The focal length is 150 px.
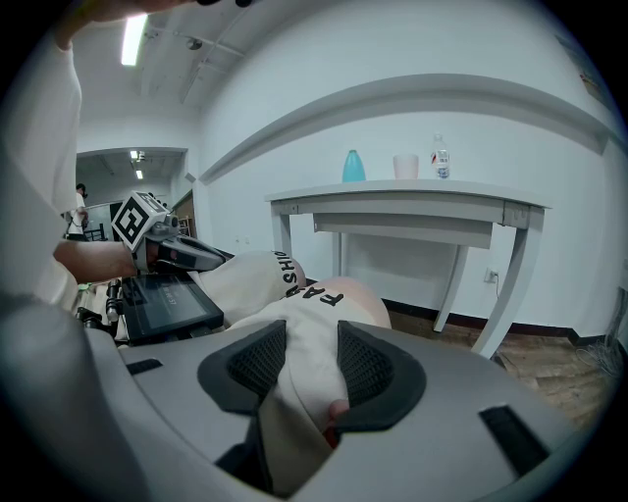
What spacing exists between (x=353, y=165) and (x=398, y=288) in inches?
33.36

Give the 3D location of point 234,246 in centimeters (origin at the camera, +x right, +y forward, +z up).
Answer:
(-123.1, 218.9, 3.0)

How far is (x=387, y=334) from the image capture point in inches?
2.88

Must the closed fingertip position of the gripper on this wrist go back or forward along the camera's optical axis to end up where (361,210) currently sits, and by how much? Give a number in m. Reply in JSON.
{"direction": "forward", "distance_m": 0.261}

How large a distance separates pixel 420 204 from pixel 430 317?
94.2 centimetres

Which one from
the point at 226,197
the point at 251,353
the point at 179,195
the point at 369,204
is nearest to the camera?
the point at 251,353

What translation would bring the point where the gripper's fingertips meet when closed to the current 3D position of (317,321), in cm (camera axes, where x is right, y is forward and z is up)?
(1.1, 0.9, -0.7)

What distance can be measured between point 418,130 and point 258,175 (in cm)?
151.3

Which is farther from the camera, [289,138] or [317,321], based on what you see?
[289,138]

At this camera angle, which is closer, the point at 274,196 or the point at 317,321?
the point at 317,321

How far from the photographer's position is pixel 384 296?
3.205ft

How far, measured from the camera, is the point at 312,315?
118mm

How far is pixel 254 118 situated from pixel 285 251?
151.3cm

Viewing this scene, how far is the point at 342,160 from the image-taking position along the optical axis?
0.95 meters

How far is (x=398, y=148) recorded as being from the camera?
72.1 centimetres

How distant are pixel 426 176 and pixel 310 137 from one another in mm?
907

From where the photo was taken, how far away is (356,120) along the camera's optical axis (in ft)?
2.66

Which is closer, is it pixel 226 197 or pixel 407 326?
pixel 407 326

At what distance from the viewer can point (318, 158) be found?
3.457ft

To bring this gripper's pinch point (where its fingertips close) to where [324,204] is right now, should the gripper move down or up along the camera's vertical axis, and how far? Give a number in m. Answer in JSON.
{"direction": "up", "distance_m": 0.183}

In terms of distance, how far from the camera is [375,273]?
0.98m

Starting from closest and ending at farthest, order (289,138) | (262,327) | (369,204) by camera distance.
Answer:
1. (262,327)
2. (369,204)
3. (289,138)

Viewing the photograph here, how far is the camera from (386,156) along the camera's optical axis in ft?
2.55

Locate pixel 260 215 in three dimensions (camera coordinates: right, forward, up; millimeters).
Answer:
(-584, 1613, 378)

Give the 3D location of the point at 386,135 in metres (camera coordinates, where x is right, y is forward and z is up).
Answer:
(0.463, 0.740, 0.705)

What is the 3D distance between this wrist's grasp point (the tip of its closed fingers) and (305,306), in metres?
0.02

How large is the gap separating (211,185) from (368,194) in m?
3.02
